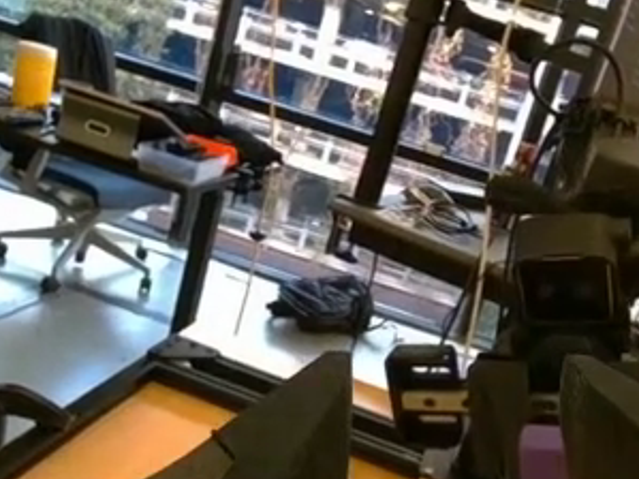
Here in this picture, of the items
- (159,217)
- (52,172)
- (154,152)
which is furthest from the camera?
(159,217)

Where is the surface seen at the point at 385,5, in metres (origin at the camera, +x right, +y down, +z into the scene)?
(0.334, -1.149, 3.425)

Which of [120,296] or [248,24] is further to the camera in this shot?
[248,24]

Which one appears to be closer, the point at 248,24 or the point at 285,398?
the point at 285,398

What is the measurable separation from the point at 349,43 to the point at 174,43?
907 mm

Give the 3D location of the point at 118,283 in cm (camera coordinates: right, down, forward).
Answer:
(-91.2, 20.5, 329.2)

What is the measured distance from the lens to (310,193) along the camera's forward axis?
3622 mm

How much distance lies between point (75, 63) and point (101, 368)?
1306mm

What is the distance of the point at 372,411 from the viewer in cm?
80.5

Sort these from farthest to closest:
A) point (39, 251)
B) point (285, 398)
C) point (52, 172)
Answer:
point (39, 251) > point (52, 172) > point (285, 398)

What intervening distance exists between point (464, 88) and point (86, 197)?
1.802 meters

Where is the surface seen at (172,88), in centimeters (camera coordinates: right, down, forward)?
(-75.0, -77.7, 371.3)

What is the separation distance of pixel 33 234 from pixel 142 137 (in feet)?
4.659

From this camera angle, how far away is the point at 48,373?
2.426 metres

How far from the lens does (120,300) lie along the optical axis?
10.238ft

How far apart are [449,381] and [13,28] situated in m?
3.983

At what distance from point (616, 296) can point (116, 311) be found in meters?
2.888

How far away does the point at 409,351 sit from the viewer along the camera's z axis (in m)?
0.358

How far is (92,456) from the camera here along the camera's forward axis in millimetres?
628

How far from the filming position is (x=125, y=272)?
3.444 m

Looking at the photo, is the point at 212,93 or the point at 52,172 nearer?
the point at 52,172

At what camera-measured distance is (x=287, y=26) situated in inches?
139.86

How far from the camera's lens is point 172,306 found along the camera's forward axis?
10.487ft
